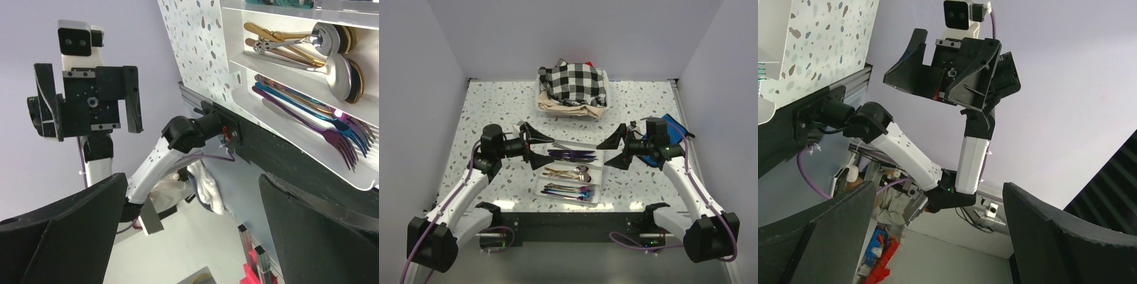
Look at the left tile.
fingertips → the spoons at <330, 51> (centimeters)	18.1
